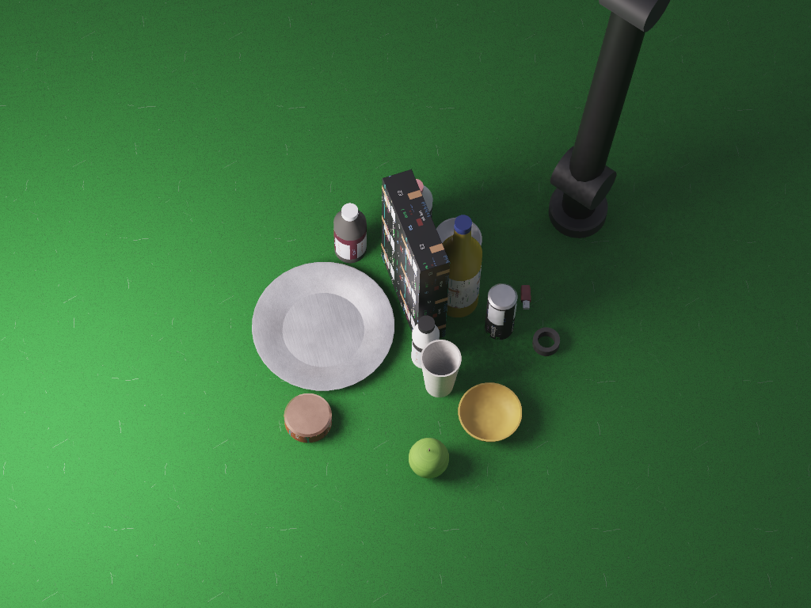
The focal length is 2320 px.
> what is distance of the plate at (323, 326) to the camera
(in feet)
The depth is 13.9 feet.
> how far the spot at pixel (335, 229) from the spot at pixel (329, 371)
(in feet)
Best guess: 0.9 feet.
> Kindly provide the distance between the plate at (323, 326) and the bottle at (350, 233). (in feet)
Roughly 0.6 feet in a straight line.
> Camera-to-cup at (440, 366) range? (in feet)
Maybe 13.7 feet.
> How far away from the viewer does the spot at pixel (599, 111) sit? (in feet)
Somewhere near 13.2 feet.
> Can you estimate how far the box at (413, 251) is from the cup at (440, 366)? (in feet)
roughly 1.0 feet
